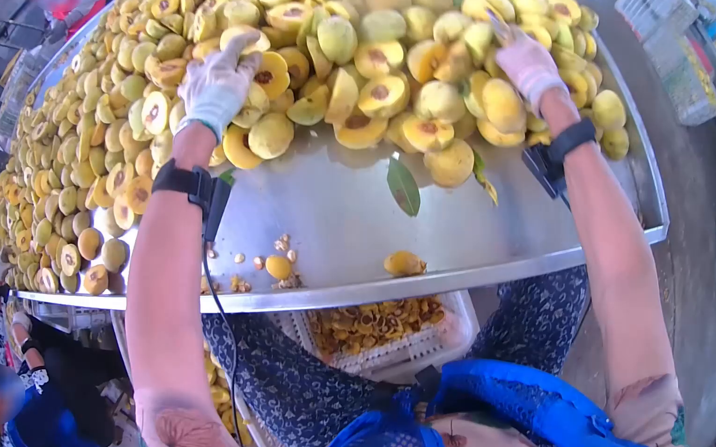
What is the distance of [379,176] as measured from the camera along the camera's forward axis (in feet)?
1.310

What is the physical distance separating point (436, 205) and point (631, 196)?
1.244 feet

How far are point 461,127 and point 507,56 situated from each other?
118 millimetres

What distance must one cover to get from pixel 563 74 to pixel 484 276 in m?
0.329

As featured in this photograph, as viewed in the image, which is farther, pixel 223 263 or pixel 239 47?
pixel 223 263

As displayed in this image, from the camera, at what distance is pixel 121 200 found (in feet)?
1.201

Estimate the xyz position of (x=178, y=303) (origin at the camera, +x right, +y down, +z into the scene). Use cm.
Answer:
(-13.9, 6.1, 18.5)

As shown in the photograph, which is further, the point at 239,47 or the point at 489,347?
the point at 489,347

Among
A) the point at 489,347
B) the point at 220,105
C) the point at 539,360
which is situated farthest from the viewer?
the point at 489,347

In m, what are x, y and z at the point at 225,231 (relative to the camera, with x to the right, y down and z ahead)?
(-0.189, 0.011, 0.379)

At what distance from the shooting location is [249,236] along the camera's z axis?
37.7cm

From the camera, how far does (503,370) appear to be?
0.211 meters

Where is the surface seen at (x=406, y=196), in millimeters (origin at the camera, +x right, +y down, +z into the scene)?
(62, -34, 364)

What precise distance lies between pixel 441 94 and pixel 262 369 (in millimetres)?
425

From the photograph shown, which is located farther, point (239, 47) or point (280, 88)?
point (280, 88)

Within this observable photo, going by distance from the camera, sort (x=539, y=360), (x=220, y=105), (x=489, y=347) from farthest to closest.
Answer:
(x=489, y=347), (x=539, y=360), (x=220, y=105)

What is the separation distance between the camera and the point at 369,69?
0.346 metres

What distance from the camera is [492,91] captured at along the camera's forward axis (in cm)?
28.3

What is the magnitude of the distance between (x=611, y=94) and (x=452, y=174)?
29.7 centimetres

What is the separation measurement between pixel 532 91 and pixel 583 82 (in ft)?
0.559

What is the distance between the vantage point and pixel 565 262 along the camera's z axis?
292 millimetres

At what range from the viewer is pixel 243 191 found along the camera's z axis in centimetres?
39.1

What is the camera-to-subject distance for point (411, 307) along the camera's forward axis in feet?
2.093
